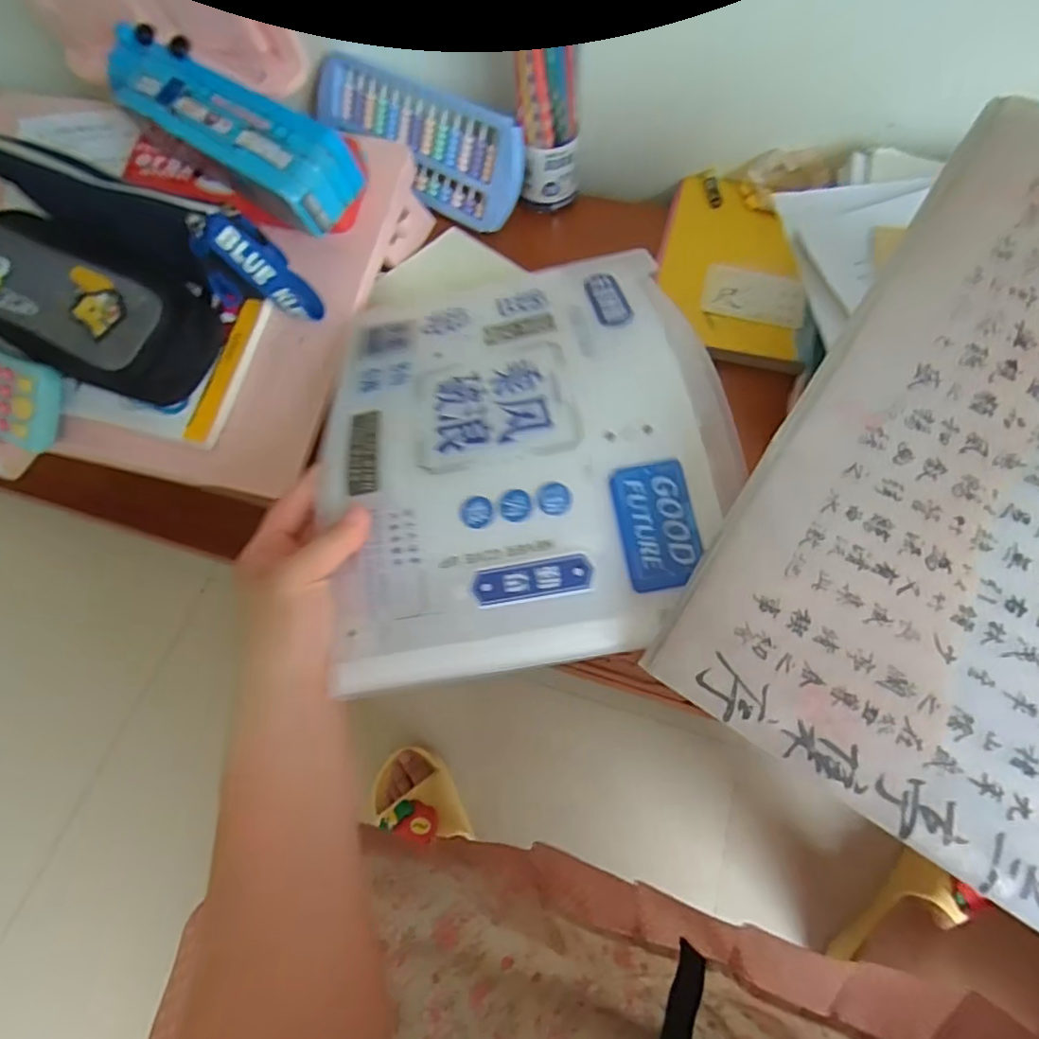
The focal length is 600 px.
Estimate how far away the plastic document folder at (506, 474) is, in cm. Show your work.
Endpoints: (523, 271), (523, 669)
Physical size ~ 25.2 cm
Size in pixels = 669 - 271 = 398 px
Depth = focal length * physical size / size in pixels = 600 * 25.2 / 398 = 38.0 cm
